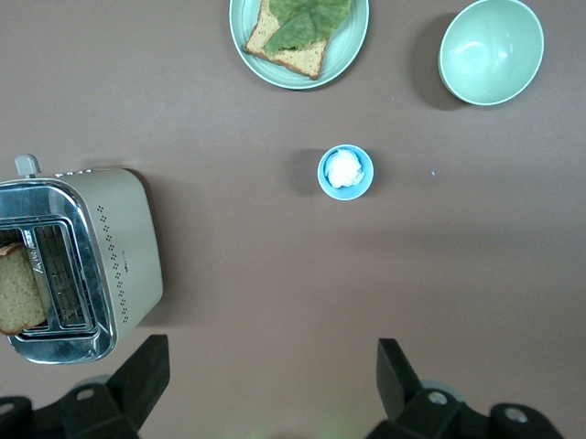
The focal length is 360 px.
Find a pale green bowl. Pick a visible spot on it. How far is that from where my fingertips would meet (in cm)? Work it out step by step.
Where the fingertips would meet: pixel (273, 357), depth ~ 16.4 cm
Pale green bowl: pixel (490, 50), depth ~ 50.9 cm
Ahead = object depth - fingertip depth = 50.9 - 16.4 = 34.5 cm
Right of the fingertips ~ 29.2 cm
Down from the fingertips ~ -31.3 cm
Straight-line distance = sqrt(ahead**2 + right**2 + down**2) = sqrt(34.5**2 + 29.2**2 + (-31.3)**2) = 55.0 cm
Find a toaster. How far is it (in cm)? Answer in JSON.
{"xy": [78, 261], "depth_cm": 44.6}
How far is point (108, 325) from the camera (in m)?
0.467
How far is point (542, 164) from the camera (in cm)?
55.2
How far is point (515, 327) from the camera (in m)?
0.619
